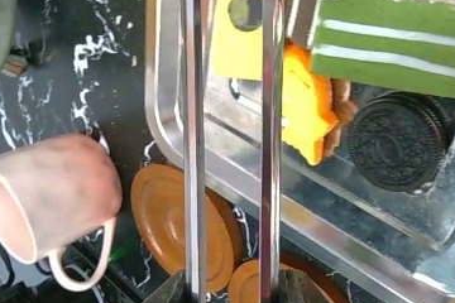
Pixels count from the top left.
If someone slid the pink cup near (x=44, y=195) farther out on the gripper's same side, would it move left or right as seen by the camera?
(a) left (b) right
a
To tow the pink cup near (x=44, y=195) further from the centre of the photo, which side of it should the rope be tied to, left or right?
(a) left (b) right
a
